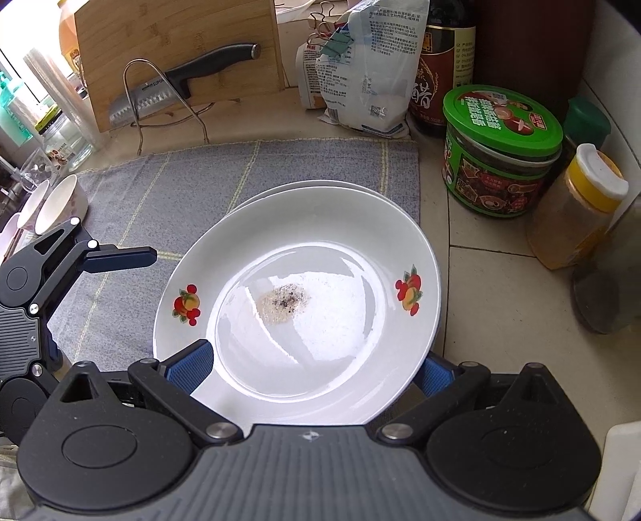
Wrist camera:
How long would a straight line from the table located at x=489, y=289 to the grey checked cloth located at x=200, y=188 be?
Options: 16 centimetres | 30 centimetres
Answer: 30 centimetres
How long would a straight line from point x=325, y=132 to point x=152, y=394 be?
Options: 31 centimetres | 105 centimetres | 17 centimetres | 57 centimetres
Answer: 31 centimetres
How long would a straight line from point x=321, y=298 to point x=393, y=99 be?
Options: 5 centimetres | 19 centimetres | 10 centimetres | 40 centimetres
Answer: 19 centimetres
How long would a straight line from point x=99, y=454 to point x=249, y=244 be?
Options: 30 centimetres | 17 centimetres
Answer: 17 centimetres
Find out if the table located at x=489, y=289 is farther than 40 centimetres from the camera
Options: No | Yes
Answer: No
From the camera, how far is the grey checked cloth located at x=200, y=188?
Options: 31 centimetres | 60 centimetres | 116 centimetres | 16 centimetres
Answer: 31 centimetres
